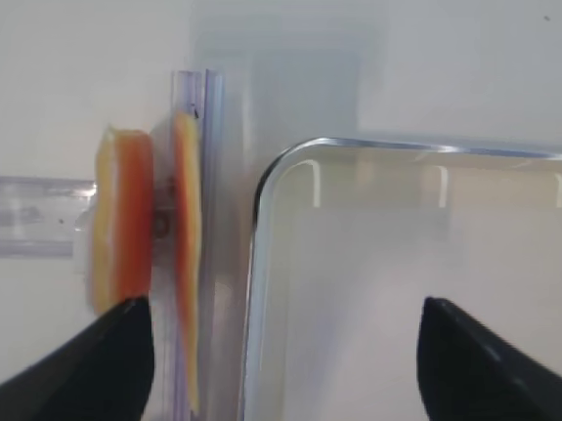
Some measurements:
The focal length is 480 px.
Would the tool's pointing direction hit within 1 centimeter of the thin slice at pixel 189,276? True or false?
false
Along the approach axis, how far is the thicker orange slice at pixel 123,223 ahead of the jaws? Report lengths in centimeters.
2.1 centimeters
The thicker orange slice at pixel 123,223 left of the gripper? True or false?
true
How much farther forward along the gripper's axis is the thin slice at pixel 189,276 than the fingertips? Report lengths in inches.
0.8 inches
